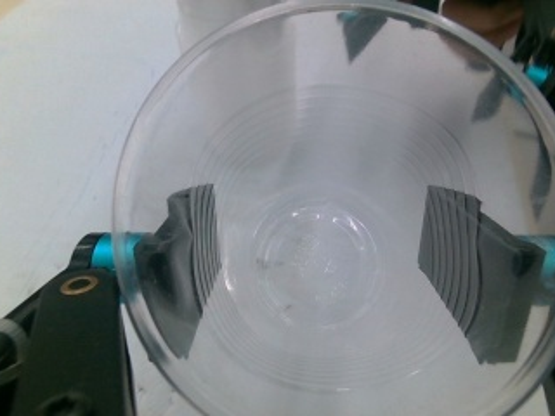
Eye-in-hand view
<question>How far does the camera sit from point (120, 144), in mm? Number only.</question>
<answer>292</answer>
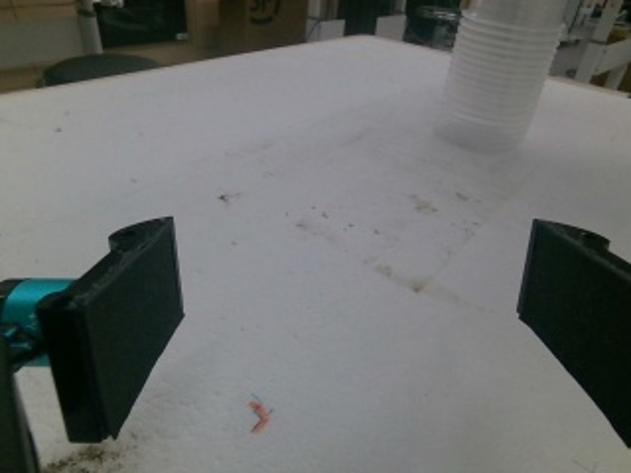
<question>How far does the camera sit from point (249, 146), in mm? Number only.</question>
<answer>305</answer>
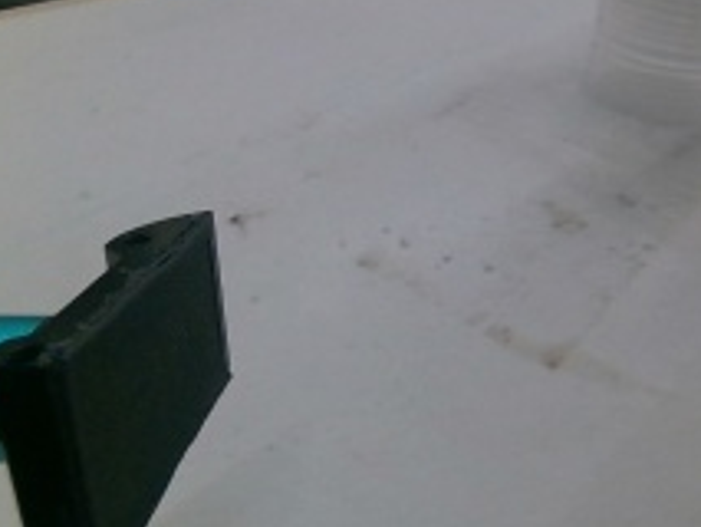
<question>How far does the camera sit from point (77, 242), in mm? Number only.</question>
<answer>246</answer>
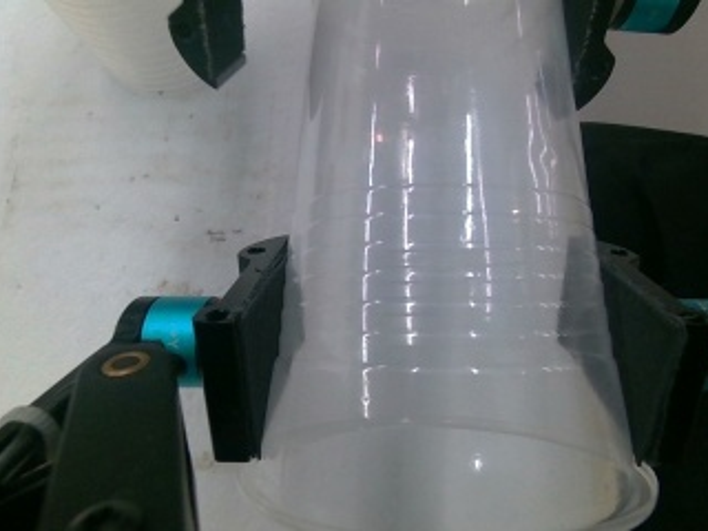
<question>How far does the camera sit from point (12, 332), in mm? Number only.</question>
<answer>218</answer>
